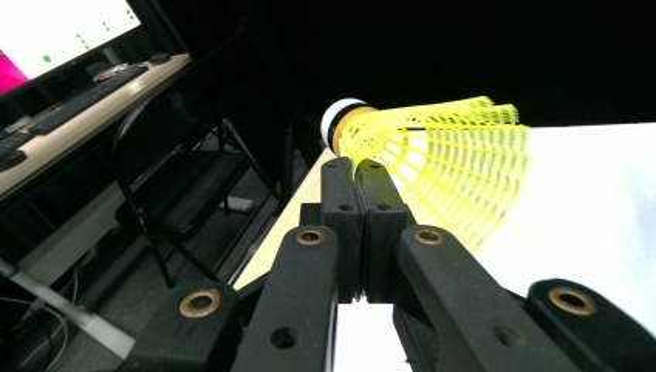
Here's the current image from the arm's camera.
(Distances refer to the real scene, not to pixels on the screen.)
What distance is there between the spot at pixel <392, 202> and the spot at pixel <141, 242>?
approximately 202.1 cm
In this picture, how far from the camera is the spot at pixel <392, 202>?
approximately 8.7 cm
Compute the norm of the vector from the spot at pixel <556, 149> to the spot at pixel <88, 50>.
approximately 159.6 cm
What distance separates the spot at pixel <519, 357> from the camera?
approximately 4.5 cm
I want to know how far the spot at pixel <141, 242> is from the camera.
approximately 180.6 cm
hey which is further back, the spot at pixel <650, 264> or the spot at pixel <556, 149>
the spot at pixel <556, 149>
